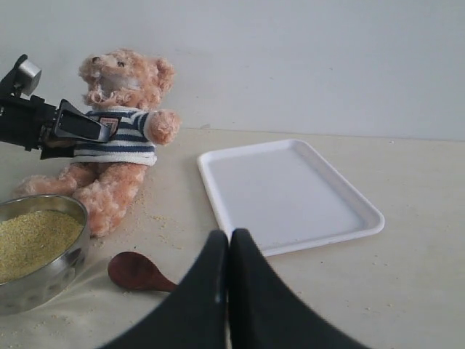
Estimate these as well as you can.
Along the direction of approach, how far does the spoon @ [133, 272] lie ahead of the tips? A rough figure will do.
approx. 21 cm
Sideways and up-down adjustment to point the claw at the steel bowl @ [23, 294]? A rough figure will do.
left: 18 cm; down: 15 cm
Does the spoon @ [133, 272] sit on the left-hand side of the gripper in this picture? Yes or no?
yes
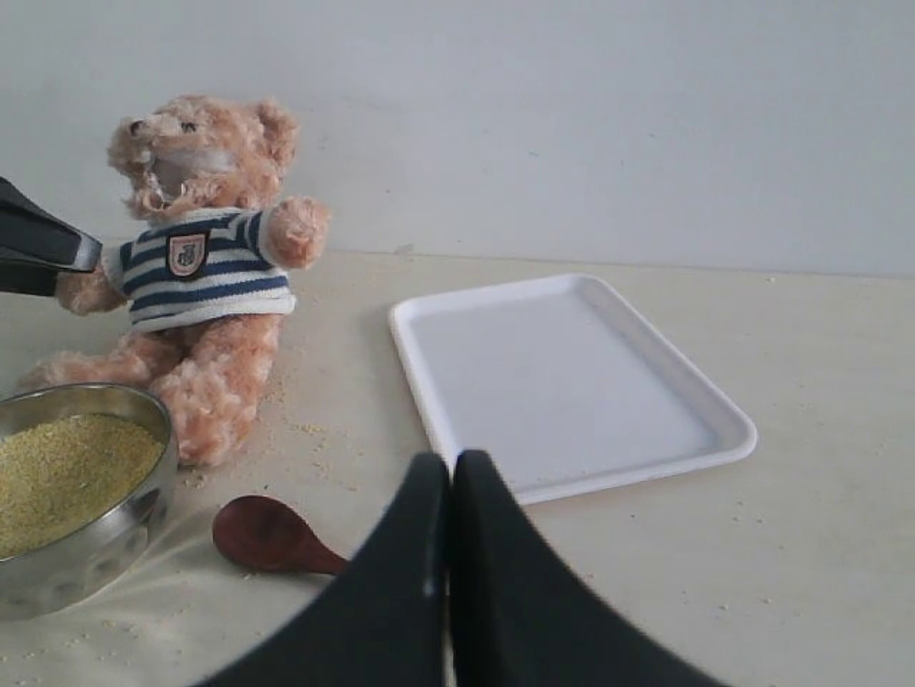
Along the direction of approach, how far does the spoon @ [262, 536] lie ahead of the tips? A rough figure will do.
approx. 21 cm
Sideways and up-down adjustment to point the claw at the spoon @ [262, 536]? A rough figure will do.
left: 10 cm; down: 17 cm
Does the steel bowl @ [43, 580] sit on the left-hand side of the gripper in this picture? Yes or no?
yes
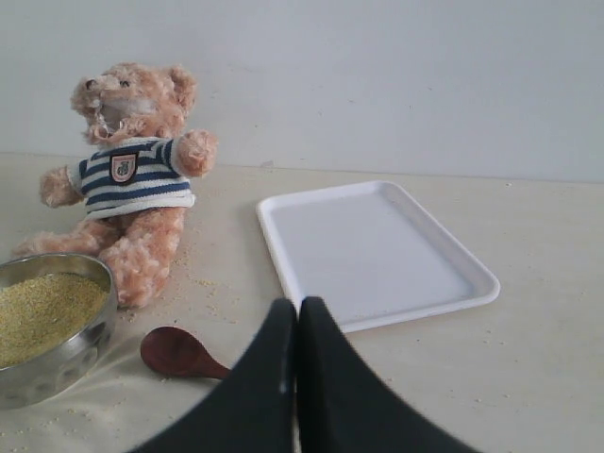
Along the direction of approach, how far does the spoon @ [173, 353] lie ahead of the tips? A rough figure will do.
approx. 21 cm
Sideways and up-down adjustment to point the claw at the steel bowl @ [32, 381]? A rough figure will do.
left: 18 cm; down: 15 cm
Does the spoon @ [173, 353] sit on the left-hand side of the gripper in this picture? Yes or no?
yes
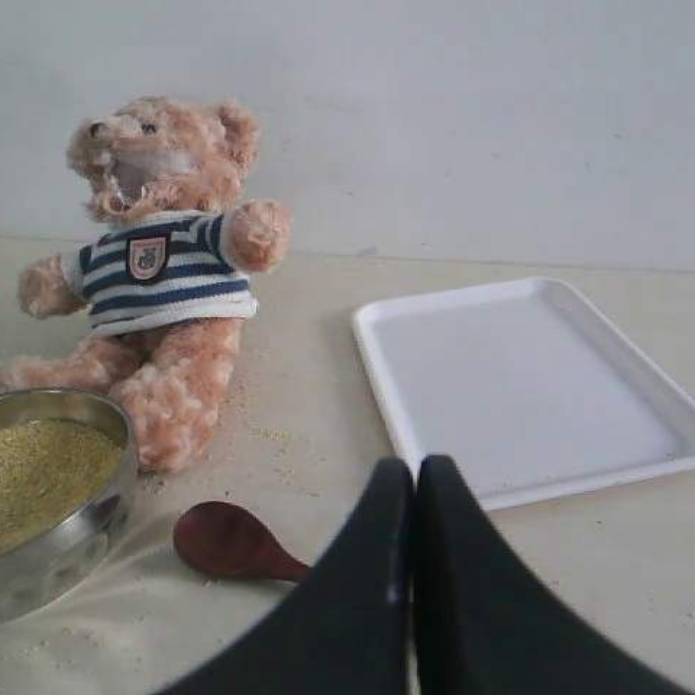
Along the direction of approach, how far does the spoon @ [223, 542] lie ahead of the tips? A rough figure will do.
approx. 21 cm
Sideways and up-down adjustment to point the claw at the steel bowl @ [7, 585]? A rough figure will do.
left: 18 cm; down: 15 cm
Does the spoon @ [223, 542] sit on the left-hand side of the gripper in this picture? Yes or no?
yes
